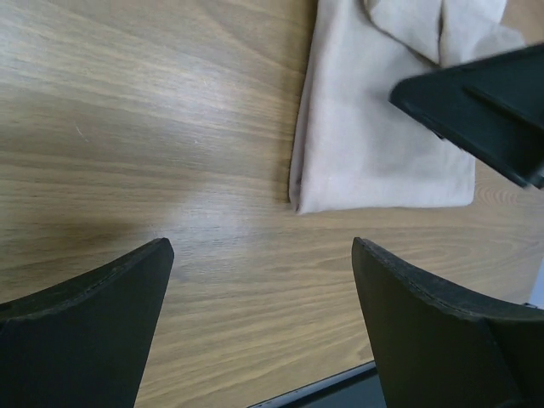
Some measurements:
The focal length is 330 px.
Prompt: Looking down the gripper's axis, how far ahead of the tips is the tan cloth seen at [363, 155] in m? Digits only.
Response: 0.086

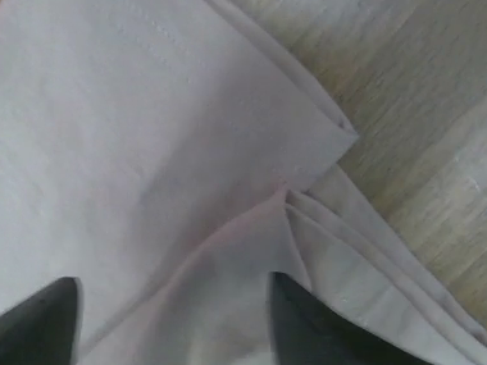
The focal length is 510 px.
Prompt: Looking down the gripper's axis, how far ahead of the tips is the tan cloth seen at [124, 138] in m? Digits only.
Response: 0.051

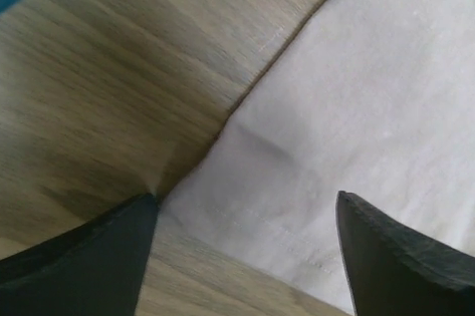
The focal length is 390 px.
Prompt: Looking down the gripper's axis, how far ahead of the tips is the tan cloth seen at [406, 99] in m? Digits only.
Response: 0.047

